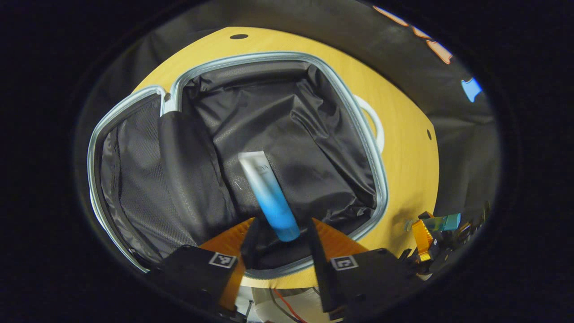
Prompt: How wide is the tube from the gripper's point of view?
Response: 1.3 inches

Prompt: Quick one: depth of the open suitcase?
Response: 7.5 inches

Prompt: Tell me how far into the scene the tube sits, measured from the camera.
Response: 6.4 inches

